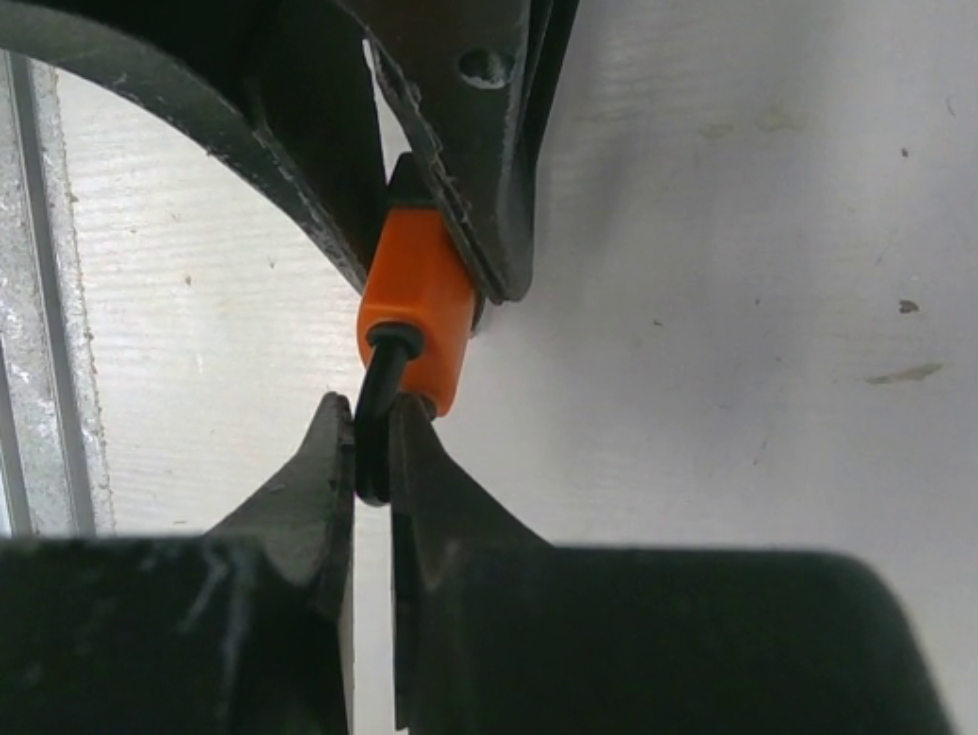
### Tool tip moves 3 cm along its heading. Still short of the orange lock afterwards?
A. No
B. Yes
A

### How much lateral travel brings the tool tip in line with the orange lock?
right: 0.9 cm

